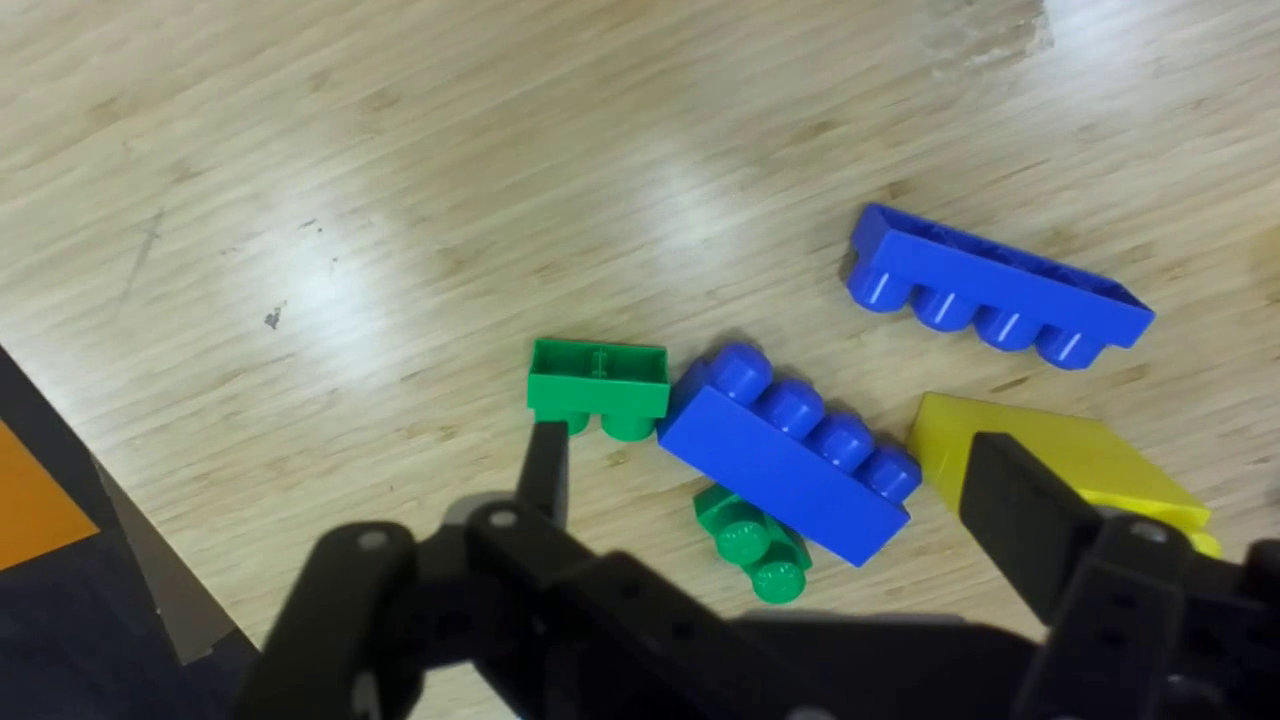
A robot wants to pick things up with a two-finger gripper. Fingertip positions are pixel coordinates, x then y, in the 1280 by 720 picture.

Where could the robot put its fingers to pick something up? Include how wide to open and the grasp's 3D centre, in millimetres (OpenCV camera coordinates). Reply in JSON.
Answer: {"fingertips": [[946, 349], [1014, 222]], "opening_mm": 63, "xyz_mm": [153, -34, 332]}

